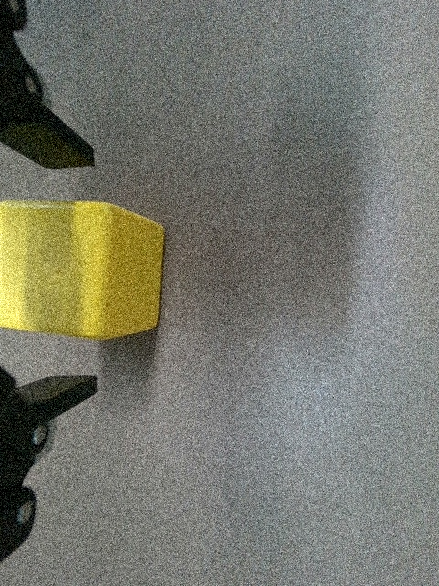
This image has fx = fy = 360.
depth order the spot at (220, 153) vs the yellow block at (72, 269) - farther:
The spot at (220, 153).
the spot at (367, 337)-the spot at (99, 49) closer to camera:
The spot at (367, 337).
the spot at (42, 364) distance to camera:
18 cm.
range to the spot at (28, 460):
10 cm.
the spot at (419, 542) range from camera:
14 cm.
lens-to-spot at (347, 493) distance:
15 cm.
